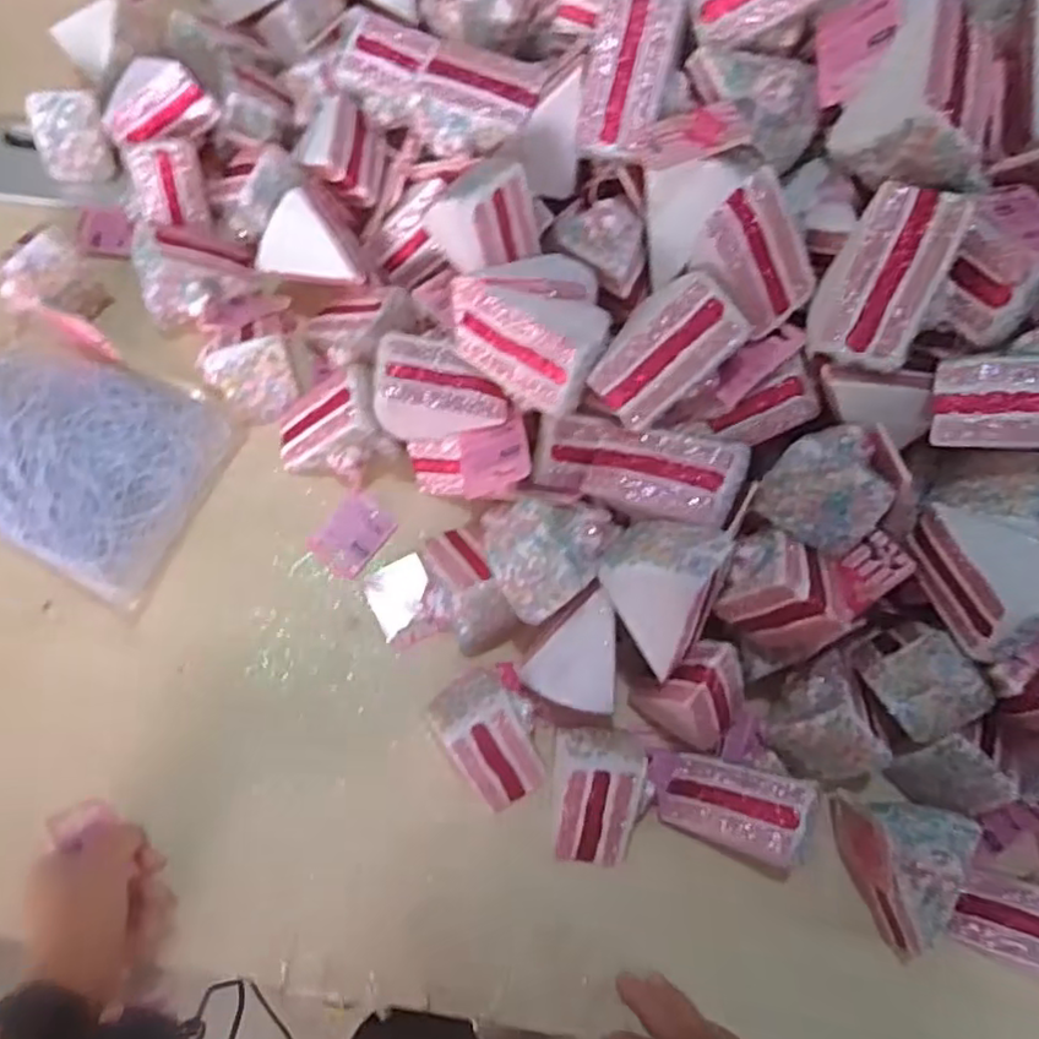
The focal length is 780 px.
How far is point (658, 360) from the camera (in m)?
0.464
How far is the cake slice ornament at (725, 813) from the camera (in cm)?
51.4
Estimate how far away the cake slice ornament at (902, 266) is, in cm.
45.0
